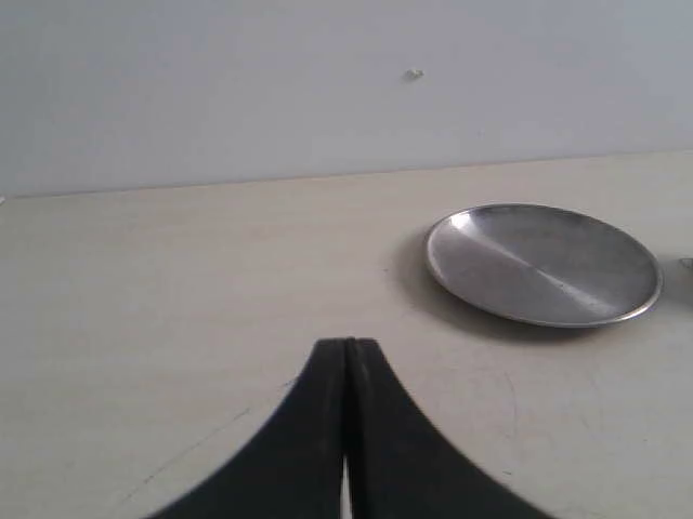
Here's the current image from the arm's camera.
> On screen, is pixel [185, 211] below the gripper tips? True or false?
False
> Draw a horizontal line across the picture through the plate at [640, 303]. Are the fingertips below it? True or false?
True
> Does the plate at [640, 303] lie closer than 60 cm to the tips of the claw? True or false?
True
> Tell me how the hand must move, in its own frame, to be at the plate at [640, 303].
23.3 cm to the right / 12.8 cm down / 28.1 cm forward
